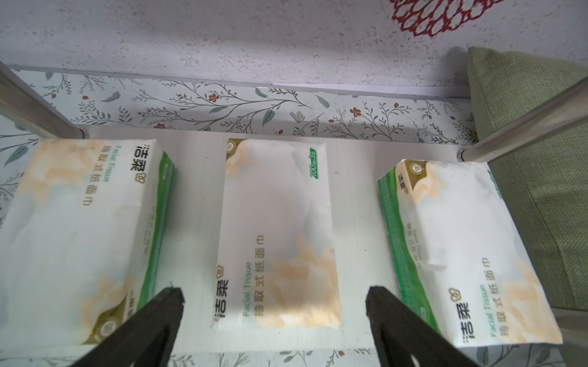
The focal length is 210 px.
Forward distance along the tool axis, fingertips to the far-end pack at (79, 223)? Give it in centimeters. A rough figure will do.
around 5 centimeters
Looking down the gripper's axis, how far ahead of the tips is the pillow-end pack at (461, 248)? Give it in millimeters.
around 51 millimeters
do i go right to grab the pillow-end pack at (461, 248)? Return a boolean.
true
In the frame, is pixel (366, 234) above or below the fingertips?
above
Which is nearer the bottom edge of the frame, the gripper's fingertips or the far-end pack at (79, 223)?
the gripper's fingertips
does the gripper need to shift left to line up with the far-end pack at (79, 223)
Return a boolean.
true
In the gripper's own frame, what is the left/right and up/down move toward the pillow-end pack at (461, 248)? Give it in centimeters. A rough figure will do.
13 centimeters right / 2 centimeters down
